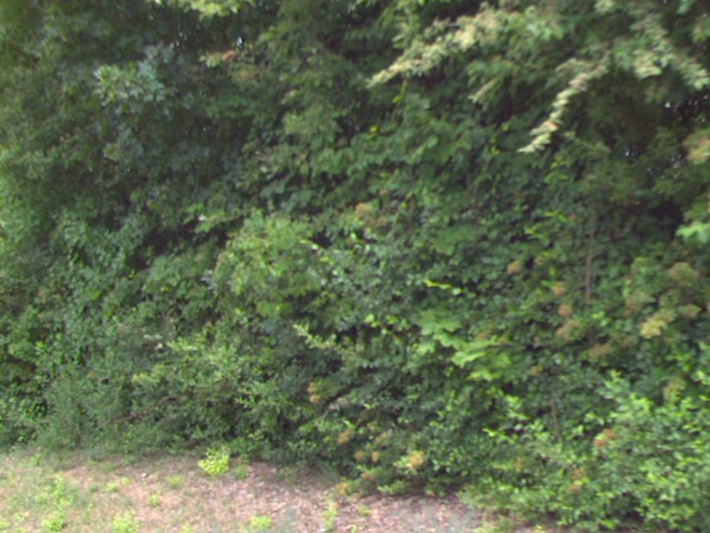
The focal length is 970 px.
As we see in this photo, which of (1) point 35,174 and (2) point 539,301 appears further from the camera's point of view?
(1) point 35,174

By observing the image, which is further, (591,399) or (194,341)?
(194,341)

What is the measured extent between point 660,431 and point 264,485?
339 cm

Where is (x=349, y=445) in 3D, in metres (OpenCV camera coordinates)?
(-0.04, 1.31, 7.17)

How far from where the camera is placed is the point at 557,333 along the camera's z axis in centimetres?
576

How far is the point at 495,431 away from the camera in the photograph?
20.2 ft

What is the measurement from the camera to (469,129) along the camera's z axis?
235 inches

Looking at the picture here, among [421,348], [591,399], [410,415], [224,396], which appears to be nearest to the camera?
[591,399]

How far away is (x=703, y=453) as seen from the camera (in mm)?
5083

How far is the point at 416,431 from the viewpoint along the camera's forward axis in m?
6.59

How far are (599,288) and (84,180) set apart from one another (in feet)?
24.5

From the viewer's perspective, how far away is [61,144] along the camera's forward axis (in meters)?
9.68

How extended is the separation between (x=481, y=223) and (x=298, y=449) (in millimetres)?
2773

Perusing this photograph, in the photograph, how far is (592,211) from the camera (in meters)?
5.49

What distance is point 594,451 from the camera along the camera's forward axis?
18.0 ft

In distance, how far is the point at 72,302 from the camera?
32.5 feet

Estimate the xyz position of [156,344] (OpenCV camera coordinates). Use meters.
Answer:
(-1.82, 0.71, 8.94)

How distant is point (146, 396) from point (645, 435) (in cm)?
543

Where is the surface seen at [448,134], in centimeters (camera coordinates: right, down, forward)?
(59, -79, 606)

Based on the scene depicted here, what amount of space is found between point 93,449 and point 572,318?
567 cm

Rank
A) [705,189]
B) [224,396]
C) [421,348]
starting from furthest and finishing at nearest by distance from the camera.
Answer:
[224,396] > [421,348] > [705,189]

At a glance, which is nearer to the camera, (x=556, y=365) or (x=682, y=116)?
(x=682, y=116)

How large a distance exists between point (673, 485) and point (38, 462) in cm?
686
